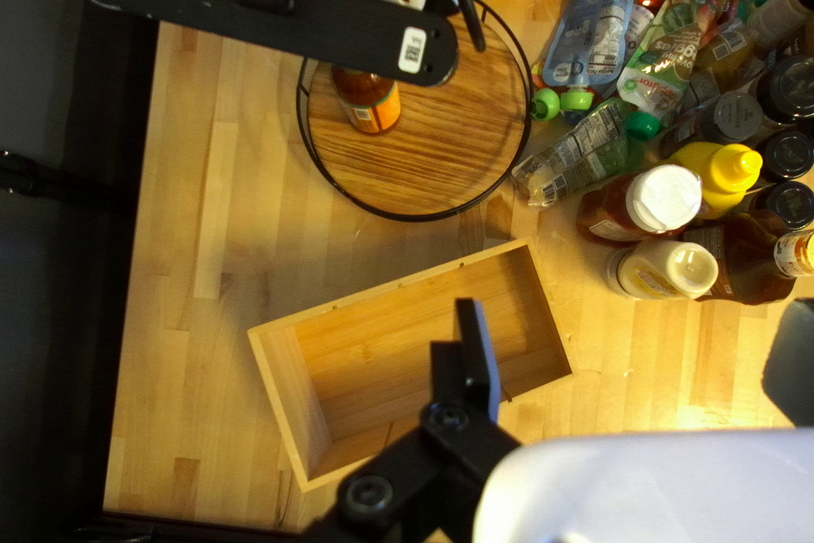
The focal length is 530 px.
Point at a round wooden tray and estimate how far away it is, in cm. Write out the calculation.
Position in the image: (421, 170)
Edge pixels: (318, 163), (527, 89)
Size in the image = √((527 − 318)² + (163 − 89)²) = 222 px
Real size ≈ 23.2 cm
Distance = focal length × real size / size in the image = 530 × 23.2 / 222 = 55.4 cm
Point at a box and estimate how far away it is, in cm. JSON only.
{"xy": [344, 351], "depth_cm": 56.2}
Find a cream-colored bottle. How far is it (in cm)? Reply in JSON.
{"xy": [663, 270], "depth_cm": 43.9}
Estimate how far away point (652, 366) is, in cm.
56.6
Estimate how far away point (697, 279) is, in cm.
43.0
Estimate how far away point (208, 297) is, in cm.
57.8
